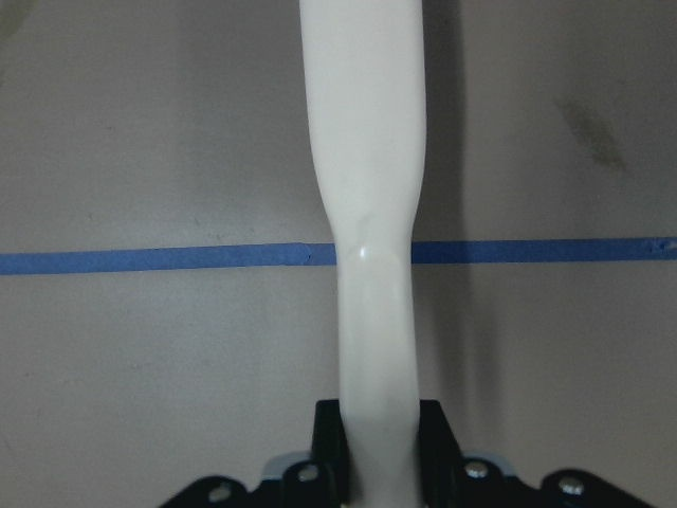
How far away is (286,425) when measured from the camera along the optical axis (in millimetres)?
237

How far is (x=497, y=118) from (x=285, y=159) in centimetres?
9.5

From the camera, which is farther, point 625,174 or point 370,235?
point 625,174

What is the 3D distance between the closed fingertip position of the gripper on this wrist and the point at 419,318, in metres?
0.077

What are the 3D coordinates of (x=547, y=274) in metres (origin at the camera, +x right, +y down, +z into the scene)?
(0.093, 0.009, 0.222)

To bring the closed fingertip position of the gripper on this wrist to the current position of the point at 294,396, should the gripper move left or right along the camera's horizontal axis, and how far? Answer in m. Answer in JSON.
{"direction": "left", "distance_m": 0.034}

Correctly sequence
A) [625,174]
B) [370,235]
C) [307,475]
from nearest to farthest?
[307,475], [370,235], [625,174]

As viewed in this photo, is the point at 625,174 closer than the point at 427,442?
No

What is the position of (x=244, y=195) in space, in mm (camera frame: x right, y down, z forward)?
(-43, -27, 223)

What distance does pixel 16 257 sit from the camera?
231 mm

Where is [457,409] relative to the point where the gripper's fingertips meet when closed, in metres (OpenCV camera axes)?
(0.043, 0.016, 0.072)

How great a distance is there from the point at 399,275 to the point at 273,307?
100 millimetres

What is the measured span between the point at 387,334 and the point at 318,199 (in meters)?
0.097

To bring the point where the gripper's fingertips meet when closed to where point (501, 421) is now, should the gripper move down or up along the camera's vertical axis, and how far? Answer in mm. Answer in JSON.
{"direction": "down", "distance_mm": 22}

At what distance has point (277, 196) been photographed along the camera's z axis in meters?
0.222

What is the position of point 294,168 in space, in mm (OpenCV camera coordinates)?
(-21, -38, 220)

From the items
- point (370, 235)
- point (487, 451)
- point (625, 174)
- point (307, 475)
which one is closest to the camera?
point (307, 475)

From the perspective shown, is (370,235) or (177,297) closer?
(370,235)

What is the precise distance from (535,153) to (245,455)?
19.5 centimetres

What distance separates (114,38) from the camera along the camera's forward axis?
0.706ft

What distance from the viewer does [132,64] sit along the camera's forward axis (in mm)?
217

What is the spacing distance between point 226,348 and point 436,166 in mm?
128

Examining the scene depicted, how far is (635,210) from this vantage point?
0.710 ft

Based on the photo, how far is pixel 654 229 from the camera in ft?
0.712

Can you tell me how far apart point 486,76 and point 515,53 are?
0.051ft

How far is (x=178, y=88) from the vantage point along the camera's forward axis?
21.7 cm

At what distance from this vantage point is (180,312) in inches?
9.12
